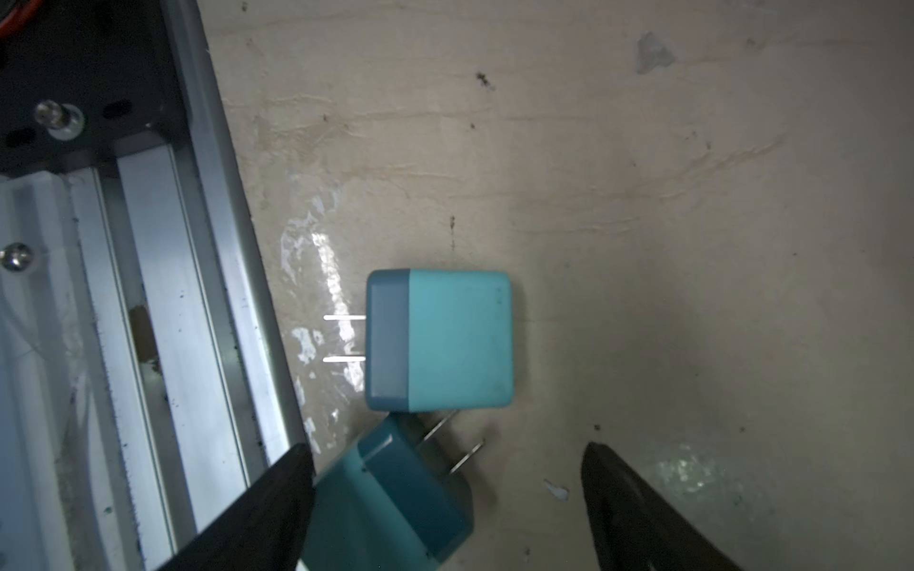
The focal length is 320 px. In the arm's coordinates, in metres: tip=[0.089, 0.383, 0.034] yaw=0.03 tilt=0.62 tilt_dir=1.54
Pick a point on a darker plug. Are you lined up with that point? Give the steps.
Darker plug: at (395, 494)
Spot straight below the gripper: (450, 438)
Gap right in the picture ≈ -0.016 m
Gap up in the picture ≈ -0.007 m
Picture right, in the arm's axes = (cos(yaw), sin(yaw)) = (cos(0.03), sin(0.03)) = (1.000, 0.030)
Picture up, in the arm's axes = (-sin(yaw), cos(yaw)) = (-0.030, 1.000)
Move = gap right * picture right + gap up * picture up = -0.016 * (1.000, 0.030) + (-0.007) * (-0.030, 1.000) = (-0.016, -0.007) m
New position = tip + move = (0.089, 0.383) + (-0.016, -0.007) = (0.073, 0.376) m
Distance to move = sqrt((-0.016)^2 + (-0.007)^2) = 0.017 m
Lined up (within 0.02 m)? 0.017 < 0.02, so yes
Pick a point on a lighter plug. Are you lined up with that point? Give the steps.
Lighter plug: at (445, 340)
Spot straight below the gripper: (450, 438)
Gap right in the picture ≈ -0.003 m
Gap up in the picture ≈ 0.034 m
Picture right, in the arm's axes = (cos(yaw), sin(yaw)) = (cos(0.03), sin(0.03)) = (1.000, 0.030)
Picture up, in the arm's axes = (-sin(yaw), cos(yaw)) = (-0.030, 1.000)
Move = gap right * picture right + gap up * picture up = -0.003 * (1.000, 0.030) + 0.034 * (-0.030, 1.000) = (-0.004, 0.034) m
New position = tip + move = (0.089, 0.383) + (-0.004, 0.034) = (0.085, 0.417) m
Distance to move = sqrt((-0.004)^2 + 0.034^2) = 0.034 m
Lined up (within 0.02 m)? 0.034 >= 0.02, so no
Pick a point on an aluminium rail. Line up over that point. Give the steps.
Aluminium rail: at (197, 296)
Spot straight below the gripper: (450, 438)
Gap right in the picture ≈ -0.098 m
Gap up in the picture ≈ 0.049 m
Picture right, in the arm's axes = (cos(yaw), sin(yaw)) = (cos(0.03), sin(0.03)) = (1.000, 0.030)
Picture up, in the arm's axes = (-sin(yaw), cos(yaw)) = (-0.030, 1.000)
Move = gap right * picture right + gap up * picture up = -0.098 * (1.000, 0.030) + 0.049 * (-0.030, 1.000) = (-0.099, 0.046) m
New position = tip + move = (0.089, 0.383) + (-0.099, 0.046) = (-0.010, 0.429) m
Distance to move = sqrt((-0.099)^2 + 0.046^2) = 0.109 m
Lined up to begin with (within 0.02 m)? 0.109 >= 0.02, so no
